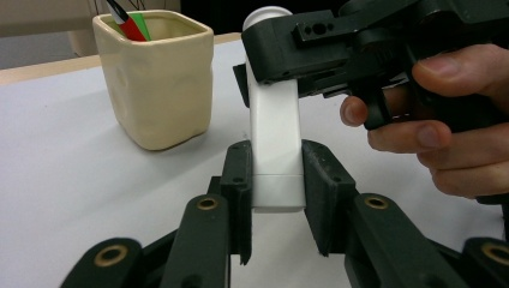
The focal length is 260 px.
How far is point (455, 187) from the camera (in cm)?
14.0
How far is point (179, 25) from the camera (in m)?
0.266
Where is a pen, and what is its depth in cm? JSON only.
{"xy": [126, 23], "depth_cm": 21.8}
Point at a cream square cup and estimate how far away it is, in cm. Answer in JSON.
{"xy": [157, 70], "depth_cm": 20.4}
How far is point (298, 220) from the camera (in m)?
0.226
